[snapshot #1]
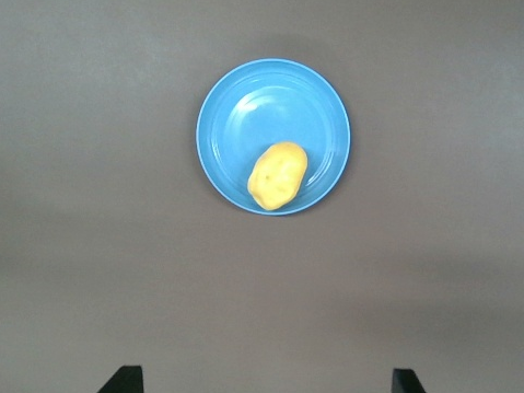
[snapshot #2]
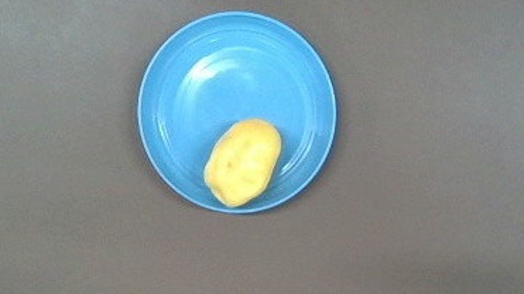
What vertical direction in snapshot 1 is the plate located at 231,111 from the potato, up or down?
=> Up
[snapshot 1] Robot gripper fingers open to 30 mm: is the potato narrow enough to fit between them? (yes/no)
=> No
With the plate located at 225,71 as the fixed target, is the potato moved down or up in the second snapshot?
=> Up
